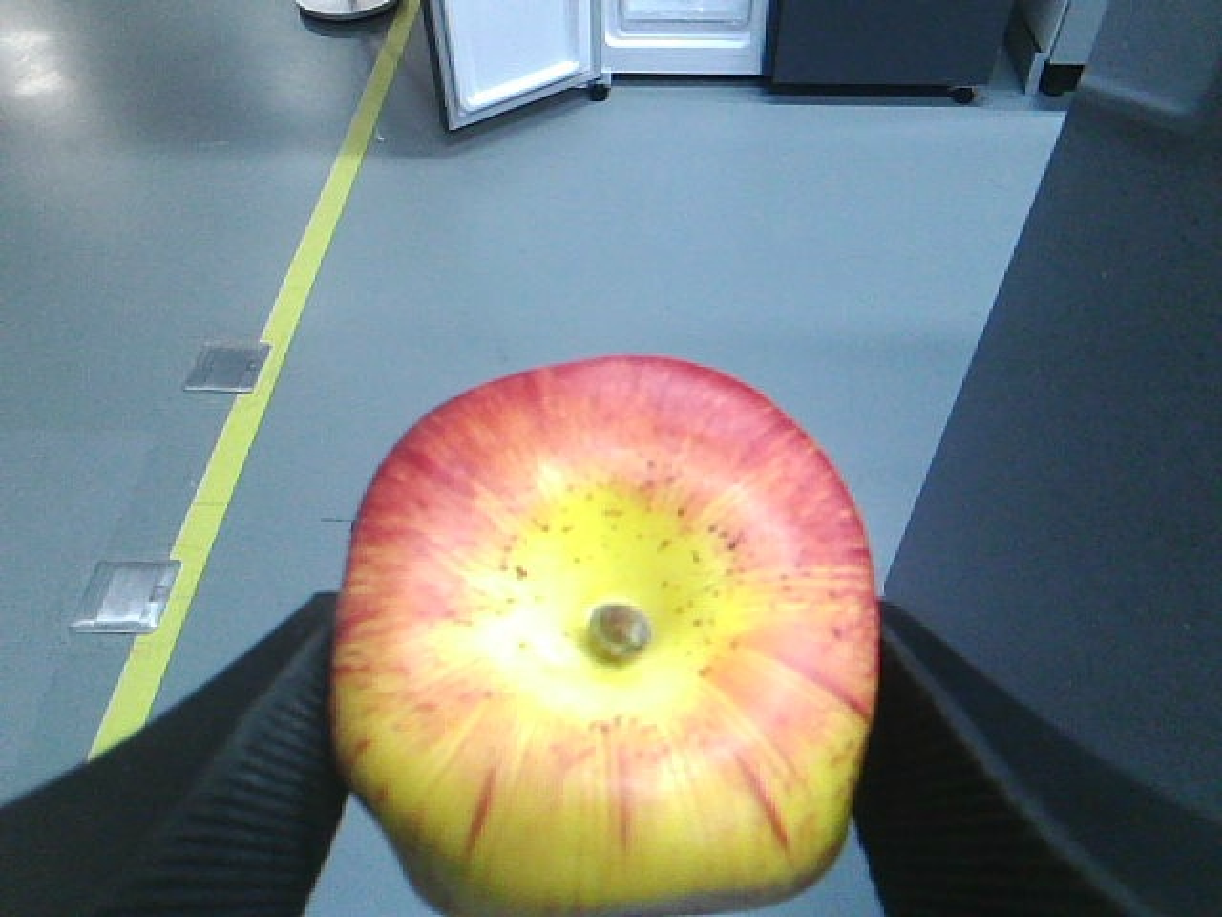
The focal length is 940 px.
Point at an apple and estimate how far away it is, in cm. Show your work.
Pixel: (604, 677)
Opposite edges: (337, 635), (877, 635)
Size in the image = 877 - 337 = 540 px
Actual size ≈ 6.0 cm
Distance = focal length × actual size / size in the image = 940 × 6.0 / 540 = 10.4 cm
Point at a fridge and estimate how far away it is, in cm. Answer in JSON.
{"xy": [506, 56], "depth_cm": 195.2}
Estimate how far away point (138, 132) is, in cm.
211.0
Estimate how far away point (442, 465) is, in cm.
11.3
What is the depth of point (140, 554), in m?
1.36
